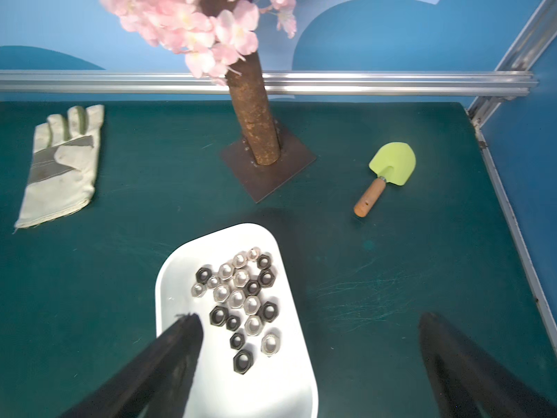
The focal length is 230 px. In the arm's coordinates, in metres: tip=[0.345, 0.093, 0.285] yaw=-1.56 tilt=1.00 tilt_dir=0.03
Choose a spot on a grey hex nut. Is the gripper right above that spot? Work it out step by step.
Grey hex nut: pixel (269, 312)
Where the gripper would land: (310, 348)
Gap right in the image ~ -0.061 m
Gap up in the image ~ 0.043 m
Image right, in the arm's axes = (cos(yaw), sin(yaw)) = (cos(-1.56), sin(-1.56)) = (0.011, -1.000)
Image up, in the arm's axes = (-sin(yaw), cos(yaw)) = (1.000, 0.011)
Move = gap right * image right + gap up * image up = -0.061 * (0.011, -1.000) + 0.043 * (1.000, 0.011) = (0.042, 0.061) m
New position = tip + move = (0.345, 0.093) + (0.042, 0.061) = (0.387, 0.154) m
Length of the move = sqrt(0.042**2 + 0.061**2) = 0.074 m
Lined up (within 0.02 m)? 0.074 >= 0.02, so no
